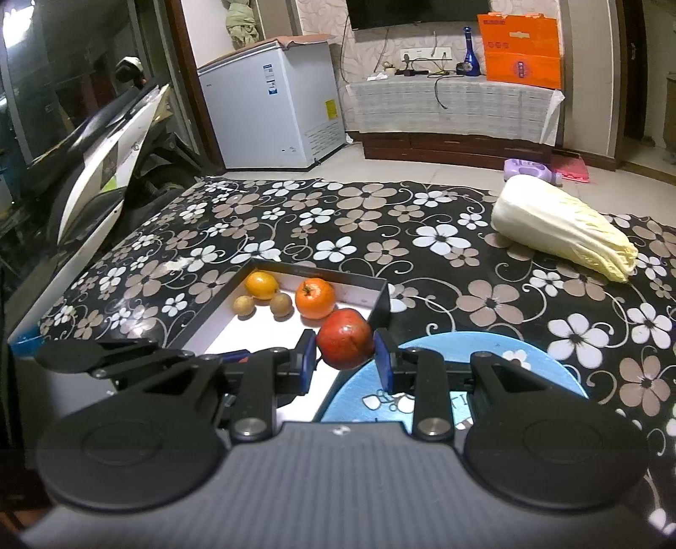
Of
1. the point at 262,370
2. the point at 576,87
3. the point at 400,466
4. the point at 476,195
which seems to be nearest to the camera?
the point at 400,466

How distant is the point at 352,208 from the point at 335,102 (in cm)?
187.8

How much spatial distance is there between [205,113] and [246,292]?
222.9 cm

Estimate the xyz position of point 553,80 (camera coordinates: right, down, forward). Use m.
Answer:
(1.042, -0.891, 1.099)

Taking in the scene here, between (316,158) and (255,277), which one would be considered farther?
(316,158)

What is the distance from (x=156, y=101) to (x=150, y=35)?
1446 mm

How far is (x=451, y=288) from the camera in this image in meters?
0.333

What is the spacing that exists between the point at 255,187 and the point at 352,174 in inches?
48.07

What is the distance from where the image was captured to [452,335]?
0.793 ft

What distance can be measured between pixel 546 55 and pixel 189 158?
1.832 metres

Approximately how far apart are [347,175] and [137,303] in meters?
1.553

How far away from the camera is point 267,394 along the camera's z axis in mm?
70

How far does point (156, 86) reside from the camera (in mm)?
1037

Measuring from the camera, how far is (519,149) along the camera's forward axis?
1.434 m

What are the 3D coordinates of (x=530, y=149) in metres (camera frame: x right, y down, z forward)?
(1.006, -0.593, 1.396)

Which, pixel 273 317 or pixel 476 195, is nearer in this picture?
pixel 273 317

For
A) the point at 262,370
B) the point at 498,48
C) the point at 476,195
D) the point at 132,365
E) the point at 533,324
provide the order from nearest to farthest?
the point at 262,370 < the point at 132,365 < the point at 533,324 < the point at 476,195 < the point at 498,48

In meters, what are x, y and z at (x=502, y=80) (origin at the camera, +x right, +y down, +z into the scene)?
(0.828, -0.930, 1.278)

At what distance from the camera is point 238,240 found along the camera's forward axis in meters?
0.502

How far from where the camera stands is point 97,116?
844mm

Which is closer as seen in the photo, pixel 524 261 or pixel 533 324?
pixel 533 324

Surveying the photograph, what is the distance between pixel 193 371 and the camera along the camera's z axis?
0.261 feet

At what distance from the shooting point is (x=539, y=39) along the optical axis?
990mm
